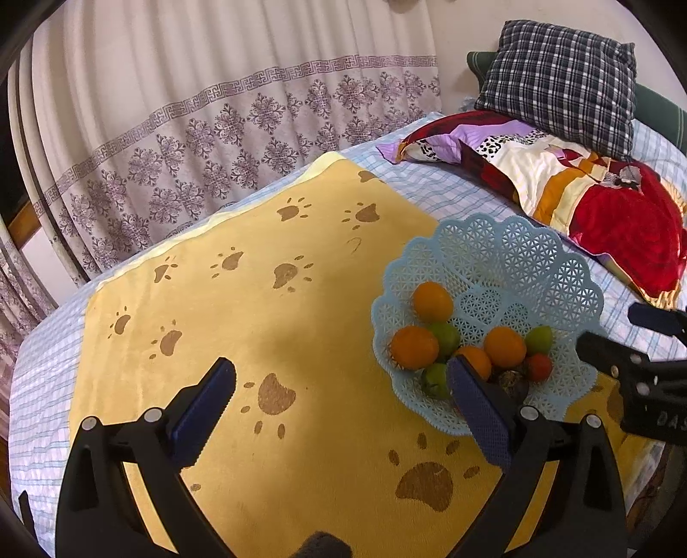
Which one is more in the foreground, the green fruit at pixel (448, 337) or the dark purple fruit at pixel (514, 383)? the dark purple fruit
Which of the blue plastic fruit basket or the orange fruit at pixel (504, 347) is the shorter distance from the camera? the orange fruit
